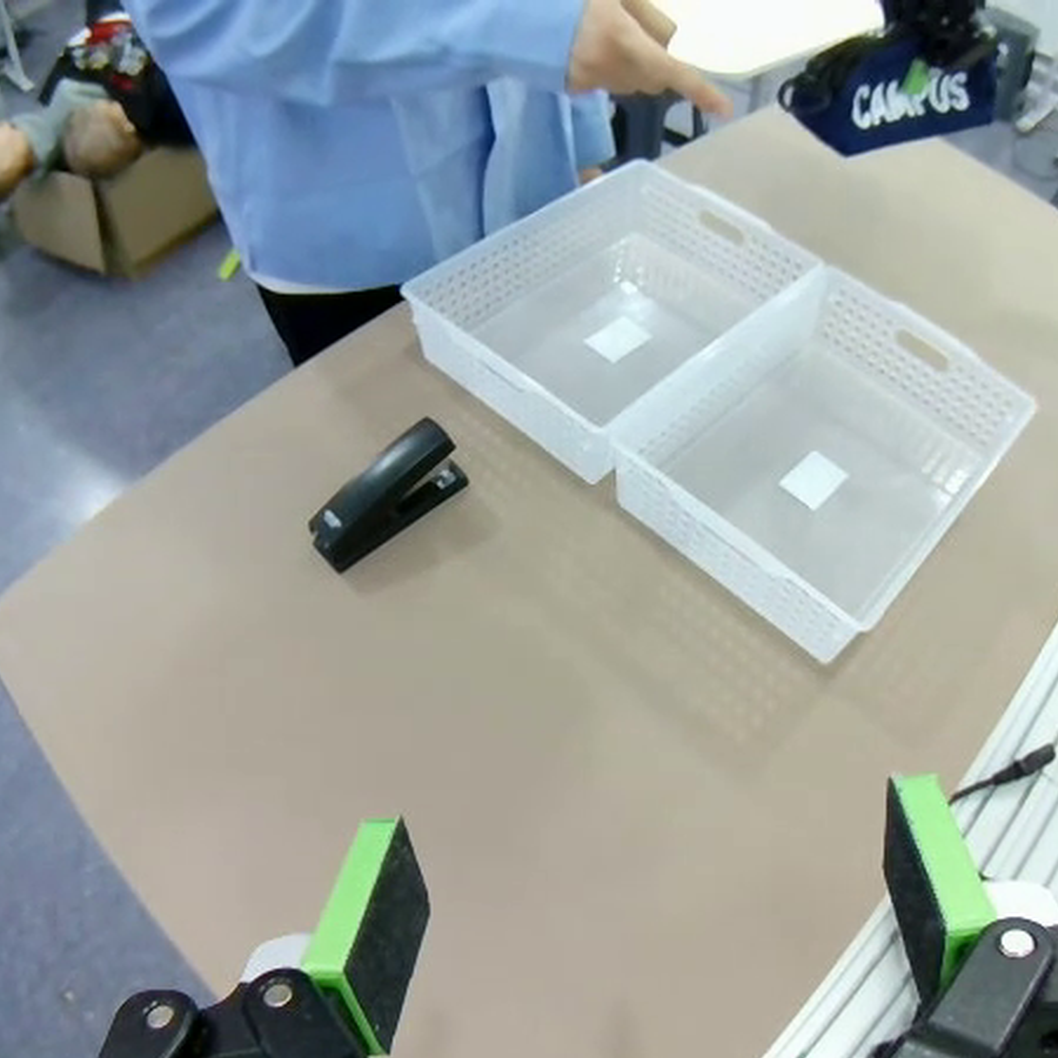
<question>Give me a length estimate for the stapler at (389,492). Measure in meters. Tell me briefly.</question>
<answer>Roughly 0.12 m at its longest.</answer>
